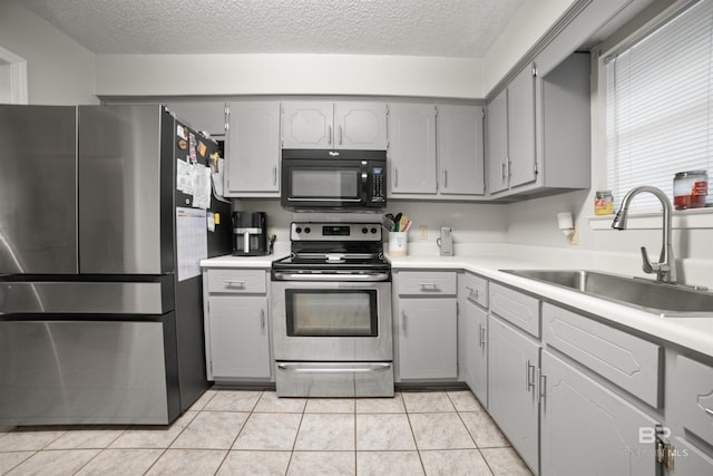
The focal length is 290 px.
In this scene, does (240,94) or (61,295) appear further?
(240,94)

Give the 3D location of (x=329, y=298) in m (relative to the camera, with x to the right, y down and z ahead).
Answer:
(-0.18, 0.41, 1.93)

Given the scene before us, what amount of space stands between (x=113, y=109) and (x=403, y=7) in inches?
71.6

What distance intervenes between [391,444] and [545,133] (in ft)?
6.32

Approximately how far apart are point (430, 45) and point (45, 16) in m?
2.68

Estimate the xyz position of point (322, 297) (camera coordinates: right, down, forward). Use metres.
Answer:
(-0.23, 0.40, 1.94)

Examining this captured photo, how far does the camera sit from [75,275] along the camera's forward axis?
1569 mm

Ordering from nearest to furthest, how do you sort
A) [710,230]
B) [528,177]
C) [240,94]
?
[710,230]
[528,177]
[240,94]

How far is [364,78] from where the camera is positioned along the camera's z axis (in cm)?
231

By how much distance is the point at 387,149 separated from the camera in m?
2.33

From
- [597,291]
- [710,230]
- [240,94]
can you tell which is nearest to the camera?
[710,230]

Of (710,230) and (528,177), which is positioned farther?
(528,177)

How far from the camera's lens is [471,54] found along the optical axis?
2.30 m

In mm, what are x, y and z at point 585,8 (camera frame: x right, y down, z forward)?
(1083, -1086, 1353)

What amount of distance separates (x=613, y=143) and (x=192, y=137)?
98.3 inches

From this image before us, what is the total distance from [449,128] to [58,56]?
294cm

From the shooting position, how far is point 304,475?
1.32 meters

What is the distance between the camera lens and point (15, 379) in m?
1.60

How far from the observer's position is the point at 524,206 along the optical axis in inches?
92.1

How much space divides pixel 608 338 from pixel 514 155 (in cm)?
141

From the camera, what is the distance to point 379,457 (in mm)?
1420

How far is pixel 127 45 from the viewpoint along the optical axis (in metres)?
2.22

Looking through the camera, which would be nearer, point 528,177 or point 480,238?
point 528,177
